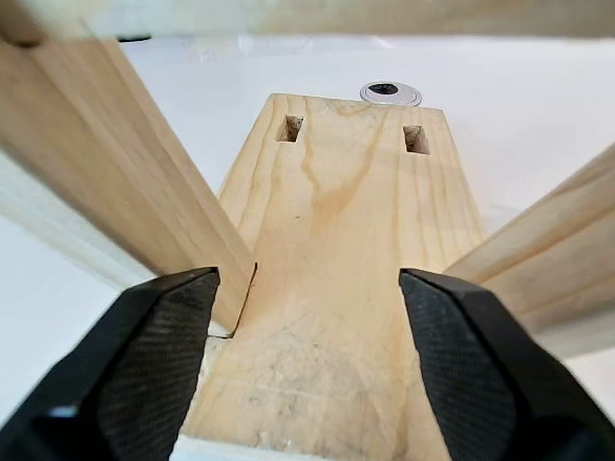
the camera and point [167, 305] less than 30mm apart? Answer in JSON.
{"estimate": false}

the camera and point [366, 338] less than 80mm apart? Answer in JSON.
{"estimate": false}

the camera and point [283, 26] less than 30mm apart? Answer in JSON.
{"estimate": false}

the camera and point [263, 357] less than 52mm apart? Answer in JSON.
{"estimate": false}

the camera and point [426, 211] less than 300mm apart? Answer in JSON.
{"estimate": true}

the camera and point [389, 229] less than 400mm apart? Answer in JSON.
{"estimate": true}

